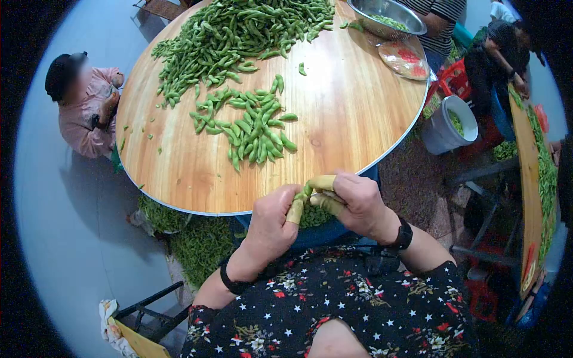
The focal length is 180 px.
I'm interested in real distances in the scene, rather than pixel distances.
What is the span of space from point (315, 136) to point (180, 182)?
0.970 feet

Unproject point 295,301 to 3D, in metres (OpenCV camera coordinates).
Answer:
(0.003, 0.164, 0.211)

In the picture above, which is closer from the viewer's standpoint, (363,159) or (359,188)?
(359,188)

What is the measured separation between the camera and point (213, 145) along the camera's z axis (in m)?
0.342

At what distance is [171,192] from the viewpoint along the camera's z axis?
0.342 m

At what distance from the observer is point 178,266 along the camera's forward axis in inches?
42.37

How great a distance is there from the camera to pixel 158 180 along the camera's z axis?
350 mm

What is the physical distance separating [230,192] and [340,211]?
204 mm

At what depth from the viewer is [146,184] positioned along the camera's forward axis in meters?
0.352

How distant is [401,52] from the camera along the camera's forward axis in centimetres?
32.1

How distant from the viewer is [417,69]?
313mm

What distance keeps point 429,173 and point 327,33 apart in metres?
1.116

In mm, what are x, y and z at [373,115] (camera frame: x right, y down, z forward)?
(160, -131, 325)

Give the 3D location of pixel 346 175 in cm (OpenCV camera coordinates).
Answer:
(6.5, -0.7, 21.8)

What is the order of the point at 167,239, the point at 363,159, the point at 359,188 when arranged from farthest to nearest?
the point at 167,239, the point at 363,159, the point at 359,188

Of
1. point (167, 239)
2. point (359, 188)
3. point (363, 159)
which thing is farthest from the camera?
point (167, 239)

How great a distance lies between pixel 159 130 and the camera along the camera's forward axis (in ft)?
1.204

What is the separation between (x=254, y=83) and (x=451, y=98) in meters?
1.117

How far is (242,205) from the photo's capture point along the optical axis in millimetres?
321

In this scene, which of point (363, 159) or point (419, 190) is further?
point (419, 190)

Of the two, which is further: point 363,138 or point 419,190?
point 419,190

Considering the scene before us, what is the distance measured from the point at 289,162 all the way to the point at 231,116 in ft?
0.530

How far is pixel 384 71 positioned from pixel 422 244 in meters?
0.391
